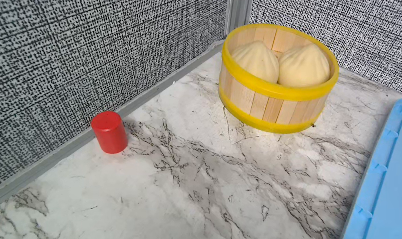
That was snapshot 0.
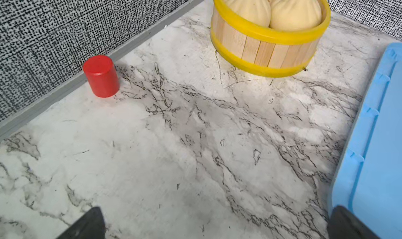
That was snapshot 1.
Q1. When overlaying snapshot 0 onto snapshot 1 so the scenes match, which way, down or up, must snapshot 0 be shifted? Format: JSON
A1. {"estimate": "up"}

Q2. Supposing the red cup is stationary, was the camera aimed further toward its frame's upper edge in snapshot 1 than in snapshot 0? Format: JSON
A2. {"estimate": "no"}

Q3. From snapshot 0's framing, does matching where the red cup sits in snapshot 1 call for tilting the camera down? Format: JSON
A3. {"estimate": "yes"}

